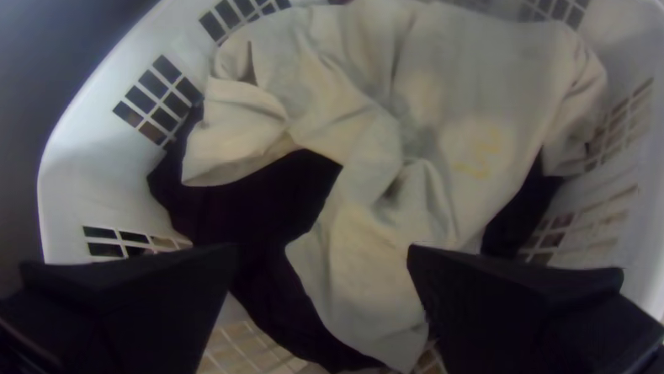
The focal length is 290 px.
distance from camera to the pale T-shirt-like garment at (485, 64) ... 8.4in
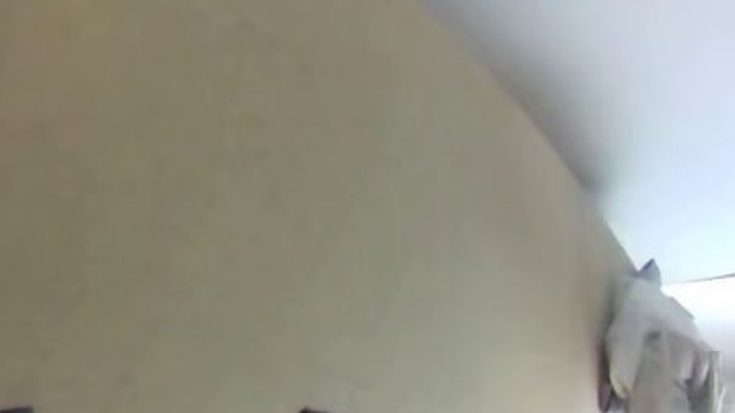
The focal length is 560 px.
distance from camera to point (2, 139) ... 7.3in
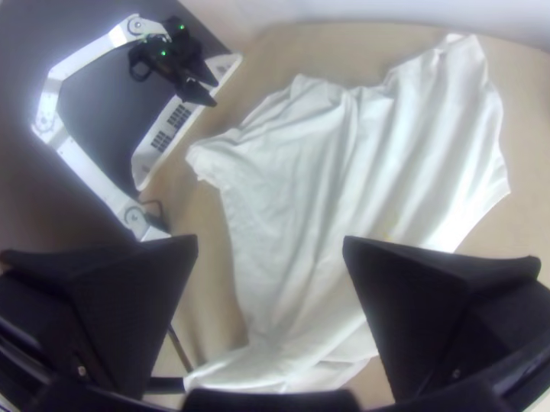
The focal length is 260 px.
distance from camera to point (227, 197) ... 19.4in
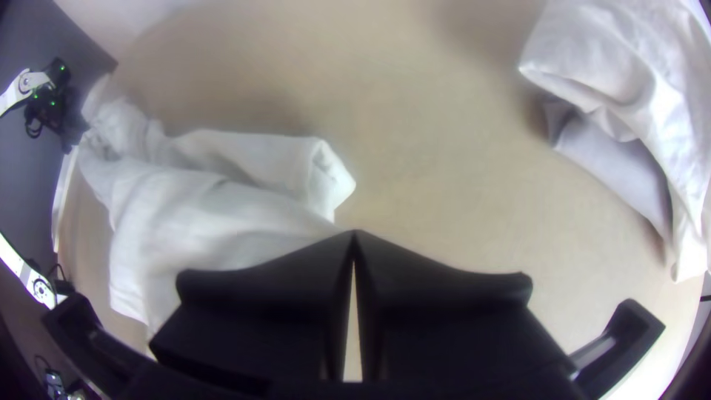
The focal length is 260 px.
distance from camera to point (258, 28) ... 10.0in
